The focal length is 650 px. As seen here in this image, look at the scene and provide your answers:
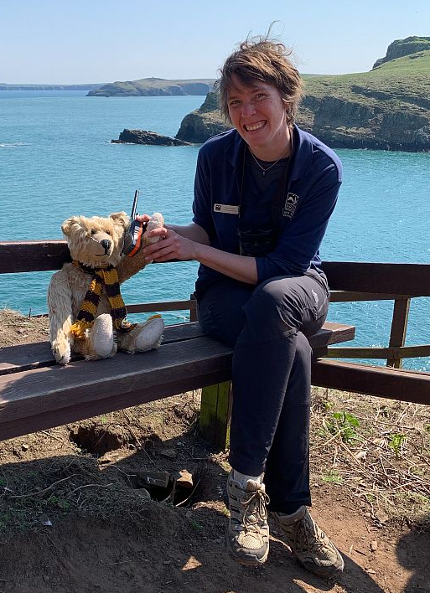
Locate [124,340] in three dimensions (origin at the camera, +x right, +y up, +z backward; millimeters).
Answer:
(-447, -217, -3206)

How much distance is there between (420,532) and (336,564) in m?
0.68

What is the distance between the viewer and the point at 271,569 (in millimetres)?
3129

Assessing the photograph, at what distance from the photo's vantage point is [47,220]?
29.0 metres

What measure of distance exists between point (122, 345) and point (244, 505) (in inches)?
37.6

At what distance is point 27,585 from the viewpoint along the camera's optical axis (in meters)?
2.75

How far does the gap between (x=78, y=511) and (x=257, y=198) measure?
5.98ft

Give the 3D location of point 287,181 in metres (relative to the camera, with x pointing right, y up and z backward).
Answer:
(0.37, 0.58, -3.27)

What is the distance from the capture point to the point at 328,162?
10.7 ft

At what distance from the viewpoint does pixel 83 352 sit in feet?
10.1

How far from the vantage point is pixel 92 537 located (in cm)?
312

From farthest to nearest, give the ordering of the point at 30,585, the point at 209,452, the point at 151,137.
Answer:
the point at 151,137, the point at 209,452, the point at 30,585

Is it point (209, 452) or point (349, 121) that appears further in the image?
point (349, 121)

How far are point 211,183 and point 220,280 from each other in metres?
0.53

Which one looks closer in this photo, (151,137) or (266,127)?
(266,127)

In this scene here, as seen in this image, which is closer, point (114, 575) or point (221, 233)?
point (114, 575)

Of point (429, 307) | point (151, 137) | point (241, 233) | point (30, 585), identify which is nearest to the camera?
point (30, 585)

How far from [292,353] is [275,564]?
3.51 ft

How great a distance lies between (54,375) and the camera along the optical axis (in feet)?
9.29

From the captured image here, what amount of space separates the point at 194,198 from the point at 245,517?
1794 millimetres

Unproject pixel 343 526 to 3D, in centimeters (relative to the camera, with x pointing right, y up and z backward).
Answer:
(69, -123, -353)

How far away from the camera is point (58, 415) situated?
278 cm

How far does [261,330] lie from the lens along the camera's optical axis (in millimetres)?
2850
